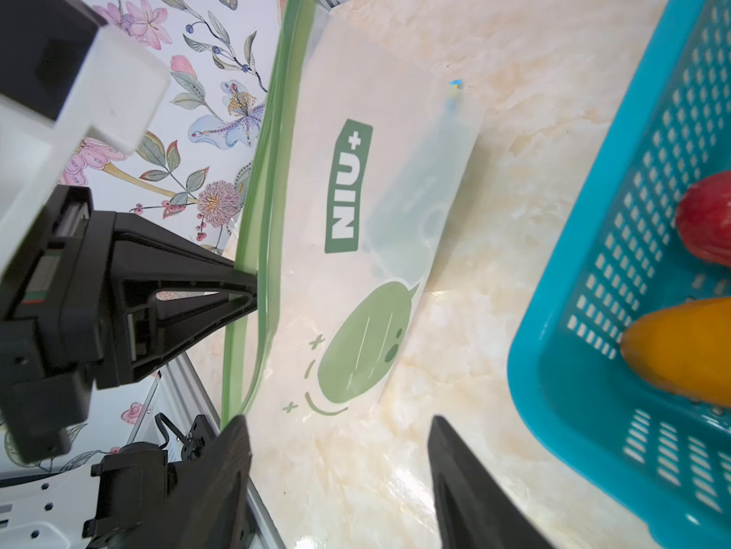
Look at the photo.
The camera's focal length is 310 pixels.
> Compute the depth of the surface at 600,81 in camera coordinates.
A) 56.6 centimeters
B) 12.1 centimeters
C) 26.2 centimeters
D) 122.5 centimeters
C
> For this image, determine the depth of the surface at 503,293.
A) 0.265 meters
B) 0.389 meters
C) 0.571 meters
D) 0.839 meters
A
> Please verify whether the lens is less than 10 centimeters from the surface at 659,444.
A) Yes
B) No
B
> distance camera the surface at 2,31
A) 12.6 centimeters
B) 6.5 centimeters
B
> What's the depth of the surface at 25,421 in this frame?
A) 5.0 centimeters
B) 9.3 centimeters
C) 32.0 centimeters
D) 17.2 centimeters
B
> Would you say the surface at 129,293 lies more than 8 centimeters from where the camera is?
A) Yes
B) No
A
